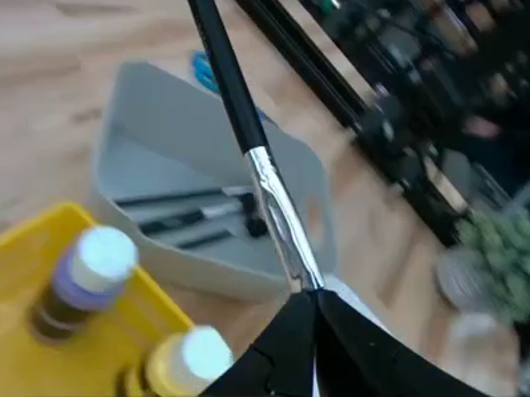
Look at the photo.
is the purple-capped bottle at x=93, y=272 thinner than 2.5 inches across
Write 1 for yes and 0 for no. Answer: 1
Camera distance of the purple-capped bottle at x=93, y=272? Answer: about 198 millimeters
